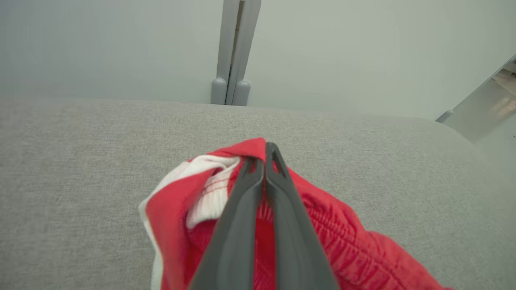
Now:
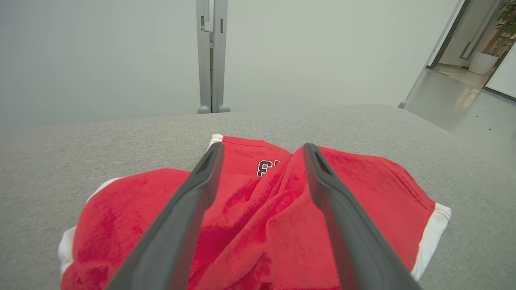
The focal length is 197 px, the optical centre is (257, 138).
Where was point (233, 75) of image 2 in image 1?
[263, 45]
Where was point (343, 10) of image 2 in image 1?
out of view
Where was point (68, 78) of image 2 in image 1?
[53, 15]
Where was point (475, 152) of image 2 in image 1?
out of view
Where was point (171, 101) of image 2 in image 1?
[180, 64]
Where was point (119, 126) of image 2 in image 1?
[90, 117]
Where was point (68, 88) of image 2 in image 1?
[53, 28]
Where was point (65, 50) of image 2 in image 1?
out of view
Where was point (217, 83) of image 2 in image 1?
[240, 51]
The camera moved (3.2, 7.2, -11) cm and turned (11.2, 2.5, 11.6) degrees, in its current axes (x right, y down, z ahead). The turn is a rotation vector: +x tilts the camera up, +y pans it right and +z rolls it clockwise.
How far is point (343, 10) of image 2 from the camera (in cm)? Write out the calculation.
In image 1: out of view, so can't triangulate
Estimated depth ≈ 63.0 cm
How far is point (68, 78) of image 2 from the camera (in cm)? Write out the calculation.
In image 1: (53, 15)
Lens distortion: too large to triangulate
Estimated depth ≈ 48.8 cm
